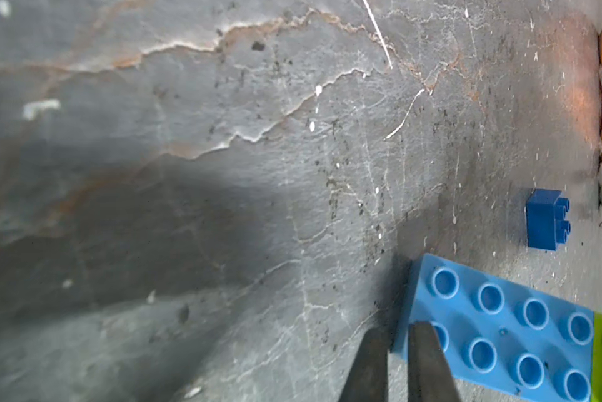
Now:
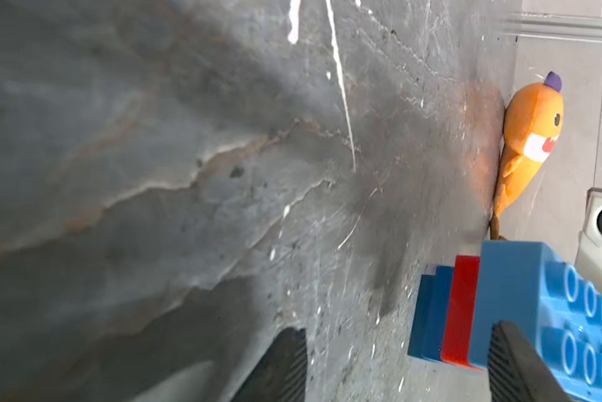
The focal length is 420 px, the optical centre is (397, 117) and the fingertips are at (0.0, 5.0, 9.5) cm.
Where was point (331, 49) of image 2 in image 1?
out of view
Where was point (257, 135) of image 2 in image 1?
[272, 17]
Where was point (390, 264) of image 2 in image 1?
[458, 168]
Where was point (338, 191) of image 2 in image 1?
[375, 83]
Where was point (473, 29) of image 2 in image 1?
out of view
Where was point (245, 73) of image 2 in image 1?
out of view
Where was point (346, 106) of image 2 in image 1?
[367, 4]
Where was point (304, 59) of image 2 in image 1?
out of view
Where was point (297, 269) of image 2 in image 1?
[342, 146]
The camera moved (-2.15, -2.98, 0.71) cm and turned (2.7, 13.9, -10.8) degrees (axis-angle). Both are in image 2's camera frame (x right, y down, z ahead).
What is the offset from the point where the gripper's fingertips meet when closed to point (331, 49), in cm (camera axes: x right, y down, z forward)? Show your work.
In image 1: out of view, so can't triangulate
Depth ≈ 11.4 cm
Right of the camera = (x - centre x) * depth / focal length = (331 - 397) * 11.4 / 420 = -1.8 cm
Down from the camera = (y - centre y) * depth / focal length = (49 - 117) * 11.4 / 420 = -1.8 cm
Offset = (right, down, depth) - fingertips = (-1.8, -1.8, 11.4) - (0.0, 5.0, 9.5) = (-1.8, -6.8, 1.9) cm
Between the fingers? no
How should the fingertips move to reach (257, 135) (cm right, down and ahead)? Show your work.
In image 1: (272, 17)
Lens distortion: small
Corrected for the turn = (272, 17) rotated by (-2.7, -13.9, 10.8) degrees = (175, -5)
Shift in y = -5 - 135 = -140 px
Pixels from centre = -5 - 117 = -122 px
Depth = (focal length * move down - pixels from centre * move ahead) / shift = (420 * (-2.98) - (-122) * 0.71) / (-140) = (-1251.6 - (-86.62)) / (-140) = -1164.98 / (-140) = 8.3 cm
Right of the camera = (x - centre x) * depth / focal length = (257 - 397) * 8.3 / 420 = -2.8 cm
Down from the camera = (y - centre y) * depth / focal length = (135 - 117) * 8.3 / 420 = 0.4 cm
Offset = (right, down, depth) - fingertips = (-2.8, 0.4, 8.3) - (0.0, 5.0, 9.5) = (-2.8, -4.6, -1.2) cm
Between the fingers? no
